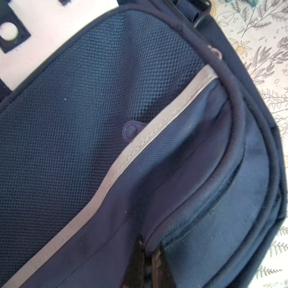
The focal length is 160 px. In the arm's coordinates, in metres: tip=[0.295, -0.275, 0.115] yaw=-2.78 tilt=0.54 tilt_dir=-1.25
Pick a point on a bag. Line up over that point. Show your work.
Bag: at (74, 149)
Going straight down, the gripper lands at: (146, 229)
Offset right in the image ≈ -0.053 m
Offset up in the image ≈ 0.054 m
Image right, in the arm's axes = (cos(yaw), sin(yaw)) = (cos(-2.78), sin(-2.78)) = (-0.935, -0.354)
Image up, in the arm's axes = (-sin(yaw), cos(yaw)) = (0.354, -0.935)
Move = offset right × image right + offset up × image up = -0.053 × (-0.935, -0.354) + 0.054 × (0.354, -0.935) = (0.069, -0.032) m
Goal = tip + move = (0.295, -0.275) + (0.069, -0.032) = (0.364, -0.307) m
Distance to move = √(0.069² + (-0.032)²) = 0.076 m
Already lined up (within 0.02 m)? 0.076 ≥ 0.02, so no
